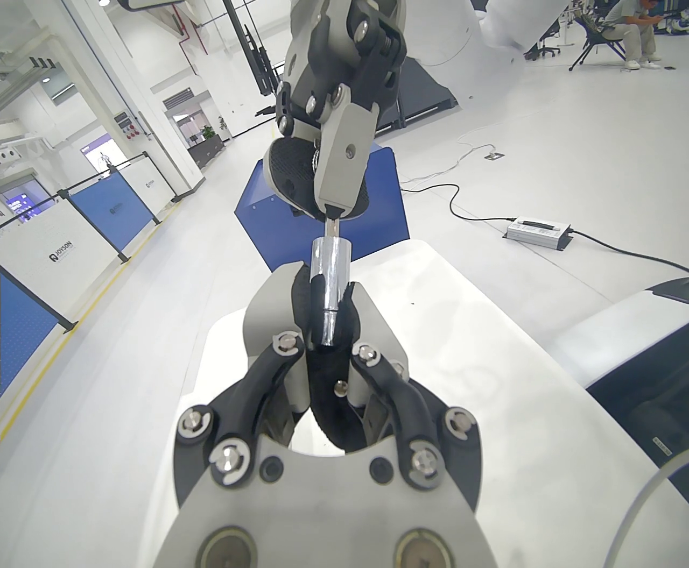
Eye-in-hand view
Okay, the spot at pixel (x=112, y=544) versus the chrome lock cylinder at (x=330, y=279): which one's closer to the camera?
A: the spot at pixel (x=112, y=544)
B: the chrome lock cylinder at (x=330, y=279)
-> B
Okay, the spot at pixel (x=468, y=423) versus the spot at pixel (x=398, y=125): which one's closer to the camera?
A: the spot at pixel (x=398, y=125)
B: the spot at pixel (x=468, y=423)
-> B
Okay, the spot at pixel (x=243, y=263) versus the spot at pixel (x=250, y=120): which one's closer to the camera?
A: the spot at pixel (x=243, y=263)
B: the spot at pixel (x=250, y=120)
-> A
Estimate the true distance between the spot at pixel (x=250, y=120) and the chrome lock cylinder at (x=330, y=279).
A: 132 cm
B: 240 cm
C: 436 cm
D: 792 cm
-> D
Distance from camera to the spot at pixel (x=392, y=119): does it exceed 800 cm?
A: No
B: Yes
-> A
